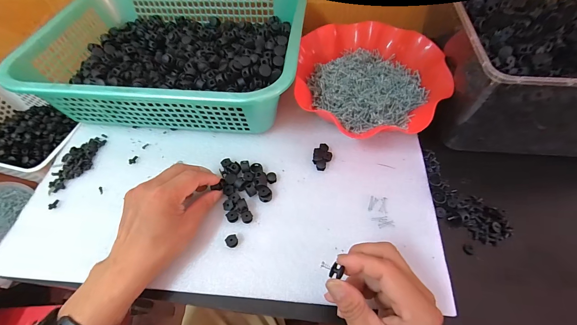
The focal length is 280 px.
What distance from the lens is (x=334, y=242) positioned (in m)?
0.321

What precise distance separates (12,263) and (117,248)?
0.574 feet

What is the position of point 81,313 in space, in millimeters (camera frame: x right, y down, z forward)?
(-185, 135, 246)

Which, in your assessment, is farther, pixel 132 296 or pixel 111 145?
pixel 111 145

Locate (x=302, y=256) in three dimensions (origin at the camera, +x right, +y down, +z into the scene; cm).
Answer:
(1.6, 10.8, 31.6)

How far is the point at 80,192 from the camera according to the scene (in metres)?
0.372

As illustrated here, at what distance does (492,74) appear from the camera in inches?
10.76

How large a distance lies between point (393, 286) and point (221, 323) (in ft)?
0.994

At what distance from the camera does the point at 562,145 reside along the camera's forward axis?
1.216 feet

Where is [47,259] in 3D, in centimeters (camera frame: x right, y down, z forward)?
(-29.4, 11.8, 33.6)

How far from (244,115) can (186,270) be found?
200 millimetres

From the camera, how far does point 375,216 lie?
1.101 ft

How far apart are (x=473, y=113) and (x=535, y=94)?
0.059 metres

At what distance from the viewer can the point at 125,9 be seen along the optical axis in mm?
535

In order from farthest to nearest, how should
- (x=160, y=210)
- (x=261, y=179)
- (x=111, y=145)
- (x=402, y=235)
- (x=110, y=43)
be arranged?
1. (x=110, y=43)
2. (x=111, y=145)
3. (x=261, y=179)
4. (x=402, y=235)
5. (x=160, y=210)

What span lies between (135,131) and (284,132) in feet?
0.765

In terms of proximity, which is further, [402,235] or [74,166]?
[74,166]

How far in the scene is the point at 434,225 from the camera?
0.326 meters

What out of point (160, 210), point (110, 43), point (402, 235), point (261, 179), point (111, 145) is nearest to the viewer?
point (160, 210)

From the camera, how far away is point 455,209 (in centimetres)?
33.9

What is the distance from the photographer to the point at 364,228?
0.328 m

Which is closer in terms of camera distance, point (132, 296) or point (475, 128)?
point (132, 296)

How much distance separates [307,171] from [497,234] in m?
0.240
